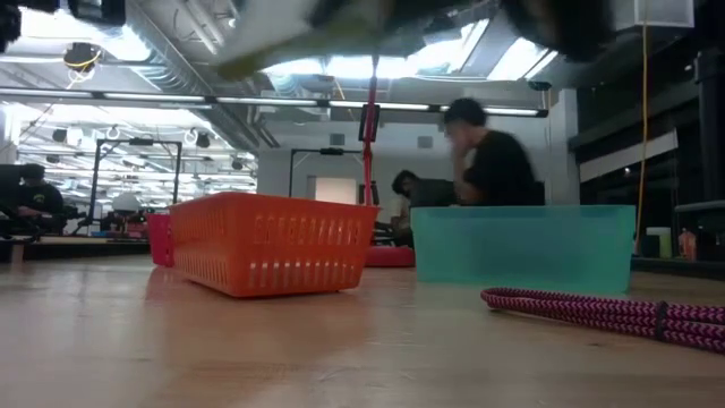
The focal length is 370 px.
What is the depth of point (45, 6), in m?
0.255
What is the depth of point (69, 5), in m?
0.289
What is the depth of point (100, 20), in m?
0.295
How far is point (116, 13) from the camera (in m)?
0.312
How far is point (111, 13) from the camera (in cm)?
31.4
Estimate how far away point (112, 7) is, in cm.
31.3
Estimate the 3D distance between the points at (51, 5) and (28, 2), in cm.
1.4
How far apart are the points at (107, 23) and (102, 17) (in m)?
0.005
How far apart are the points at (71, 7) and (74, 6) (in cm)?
0.2
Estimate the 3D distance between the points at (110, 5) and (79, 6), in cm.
2.4
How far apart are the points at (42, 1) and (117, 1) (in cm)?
6.9
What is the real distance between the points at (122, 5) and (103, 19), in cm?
2.2
